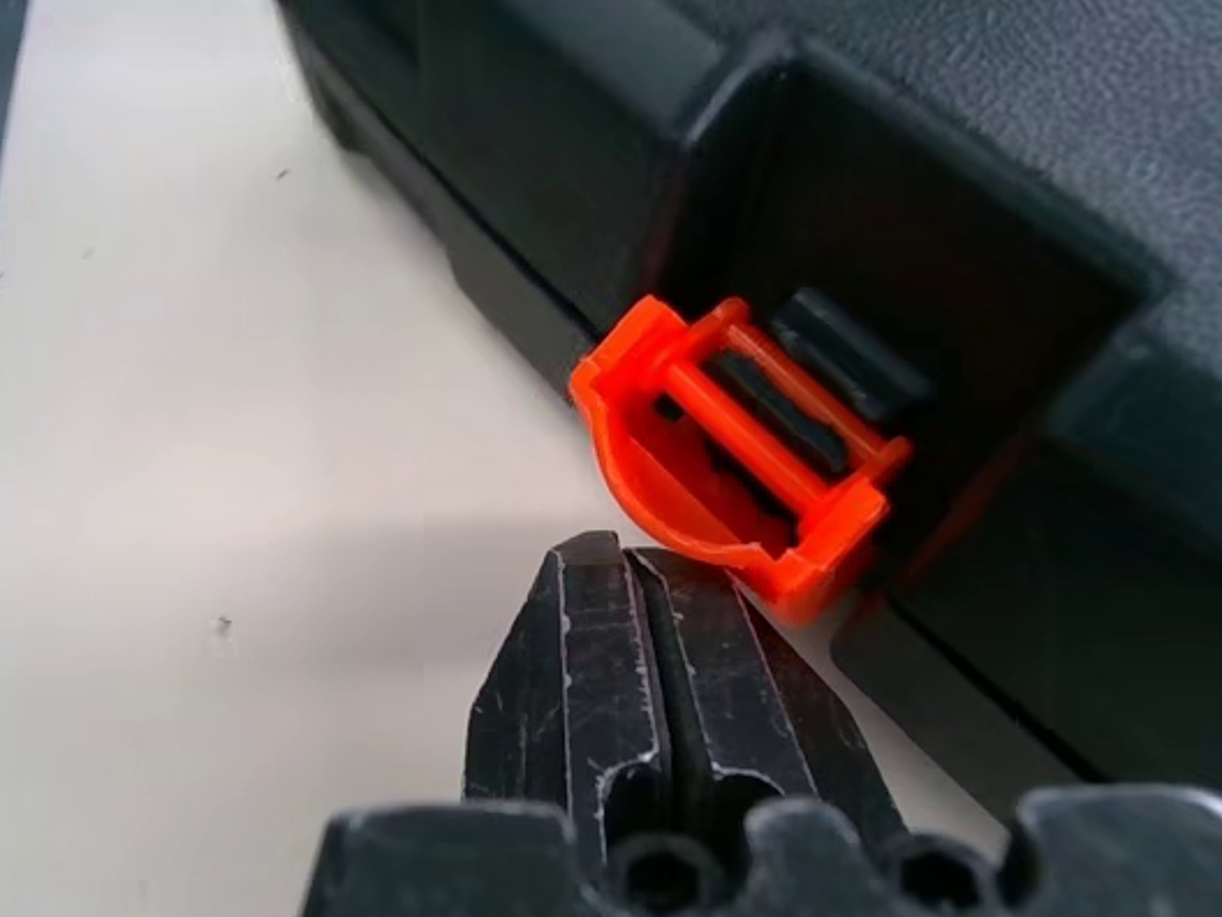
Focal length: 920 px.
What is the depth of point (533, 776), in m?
0.063
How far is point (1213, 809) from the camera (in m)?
0.052
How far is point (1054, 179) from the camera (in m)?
0.072
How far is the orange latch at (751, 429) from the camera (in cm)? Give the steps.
True size ≈ 2.1 cm
Endpoints: (658, 540), (802, 370)
Apparent size = sqrt((802 - 658)^2 + (540 - 370)^2) = 223 px
Distance from the camera = focal length * true size / apparent size = 920 * 2.1 / 223 = 8.7 cm
